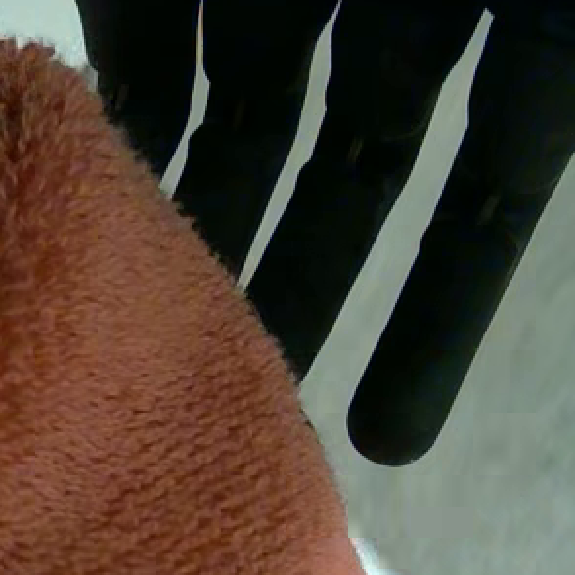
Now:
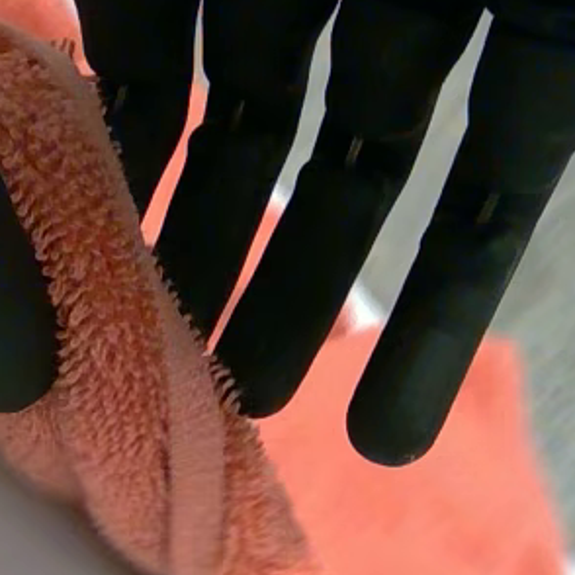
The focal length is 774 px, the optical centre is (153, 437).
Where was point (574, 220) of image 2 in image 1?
hidden
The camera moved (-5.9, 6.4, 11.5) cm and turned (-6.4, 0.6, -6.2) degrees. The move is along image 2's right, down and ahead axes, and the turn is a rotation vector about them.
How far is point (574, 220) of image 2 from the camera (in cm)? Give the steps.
Same point in image 1: hidden, so can't triangulate
Depth by eye ≈ 56.4 cm
